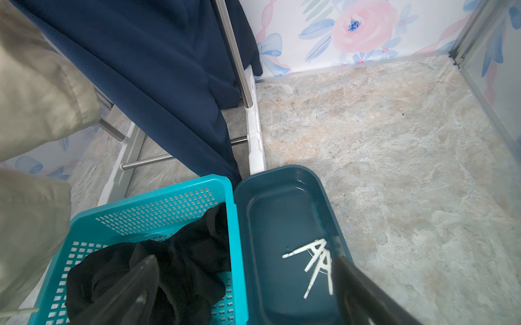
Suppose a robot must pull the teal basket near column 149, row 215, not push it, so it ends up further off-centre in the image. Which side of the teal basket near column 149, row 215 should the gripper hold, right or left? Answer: left
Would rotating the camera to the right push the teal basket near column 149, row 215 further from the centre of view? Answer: yes
